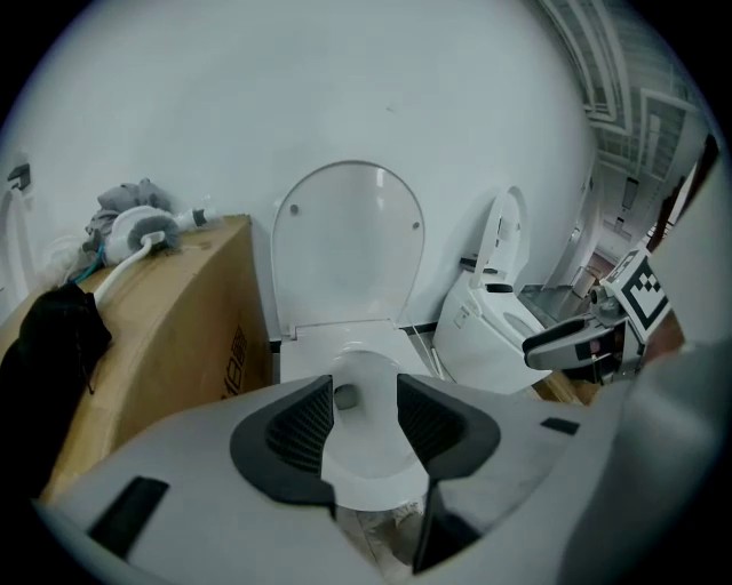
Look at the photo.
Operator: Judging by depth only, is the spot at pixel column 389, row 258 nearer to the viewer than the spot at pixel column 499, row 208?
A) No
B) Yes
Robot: B)
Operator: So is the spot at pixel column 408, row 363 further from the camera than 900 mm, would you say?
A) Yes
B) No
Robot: B)
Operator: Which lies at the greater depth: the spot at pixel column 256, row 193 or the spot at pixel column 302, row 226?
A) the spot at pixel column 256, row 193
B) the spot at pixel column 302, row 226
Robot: A)
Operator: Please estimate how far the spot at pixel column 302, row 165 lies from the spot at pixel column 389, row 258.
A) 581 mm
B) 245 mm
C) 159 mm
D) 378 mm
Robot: D)
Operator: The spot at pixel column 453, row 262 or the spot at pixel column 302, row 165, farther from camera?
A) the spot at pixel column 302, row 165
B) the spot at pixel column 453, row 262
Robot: B)
